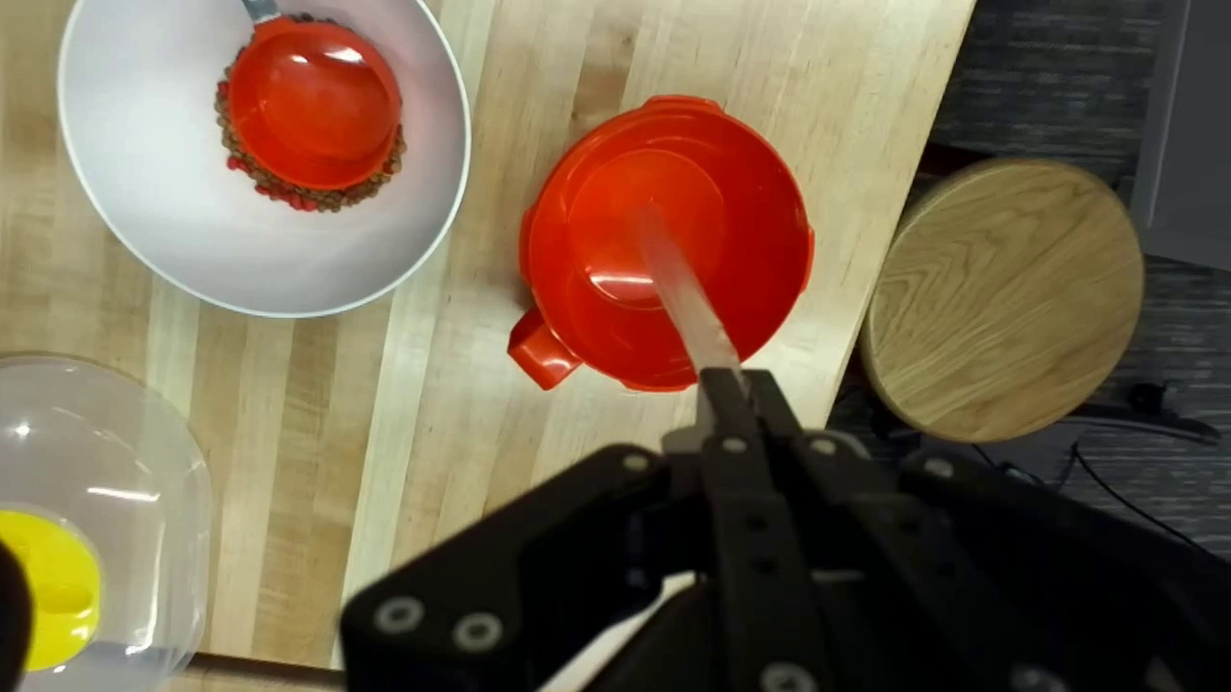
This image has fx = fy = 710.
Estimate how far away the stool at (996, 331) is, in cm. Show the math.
True size ≈ 32.8 cm
Opposite edges: (960, 442), (1054, 161)
Size in the image = √((1054 − 960)² + (442 − 161)²) = 296 px
Depth = focal length × true size / size in the image = 710 × 32.8 / 296 = 78.7 cm
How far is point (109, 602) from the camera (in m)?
0.436
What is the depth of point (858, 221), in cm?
43.1
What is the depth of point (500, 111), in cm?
39.3
